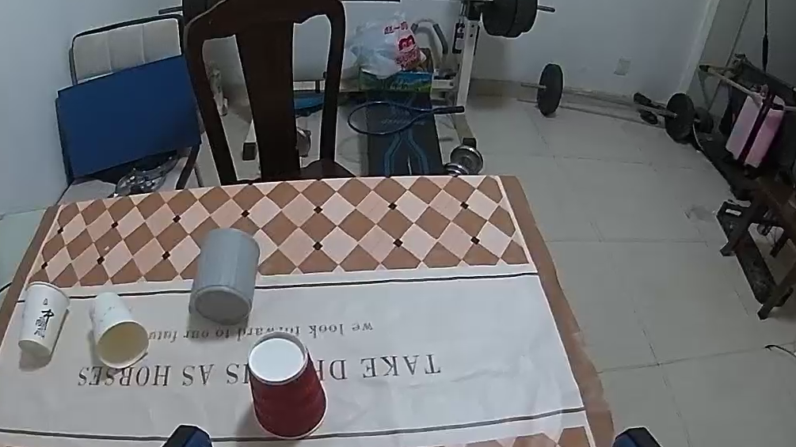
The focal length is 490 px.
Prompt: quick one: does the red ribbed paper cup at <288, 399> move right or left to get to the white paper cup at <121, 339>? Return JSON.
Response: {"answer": "left"}

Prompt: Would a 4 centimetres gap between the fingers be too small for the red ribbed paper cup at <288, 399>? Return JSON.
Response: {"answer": true}

